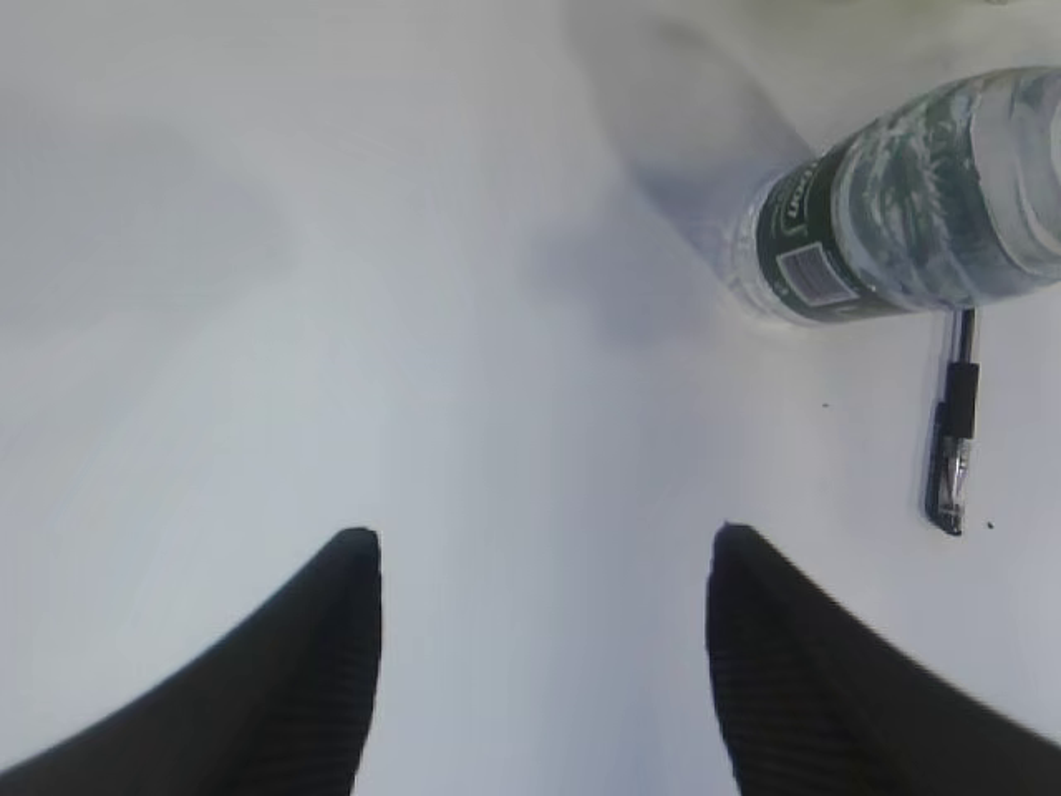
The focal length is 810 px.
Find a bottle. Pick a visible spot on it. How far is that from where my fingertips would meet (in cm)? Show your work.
Where the fingertips would meet: at (545, 587), depth ≈ 12.0 cm
Bottle: at (930, 211), depth ≈ 20.4 cm
Ahead = object depth − fingertip depth = 20.4 − 12.0 = 8.4 cm
Right of the fingertips ≈ 9.7 cm
Down from the fingertips ≈ -7.2 cm
Distance = √(ahead² + right² + down²) = √(8.4² + 9.7² + (-7.2)²) = 14.7 cm
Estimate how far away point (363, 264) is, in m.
0.297
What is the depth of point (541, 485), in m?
0.305
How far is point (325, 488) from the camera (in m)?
0.294
